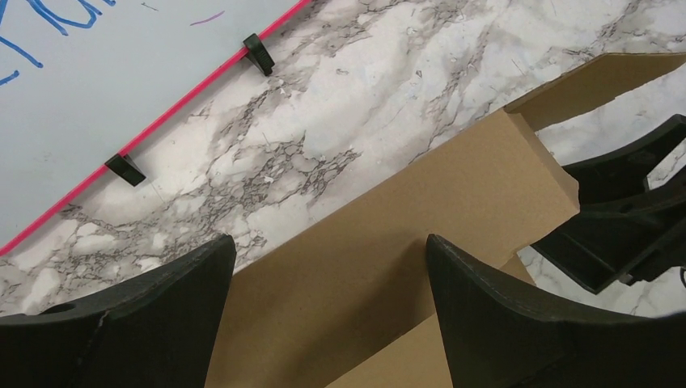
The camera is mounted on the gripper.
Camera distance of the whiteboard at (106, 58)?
249mm
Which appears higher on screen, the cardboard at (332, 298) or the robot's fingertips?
the robot's fingertips
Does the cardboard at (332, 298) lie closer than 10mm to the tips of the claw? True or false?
false
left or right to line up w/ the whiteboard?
left
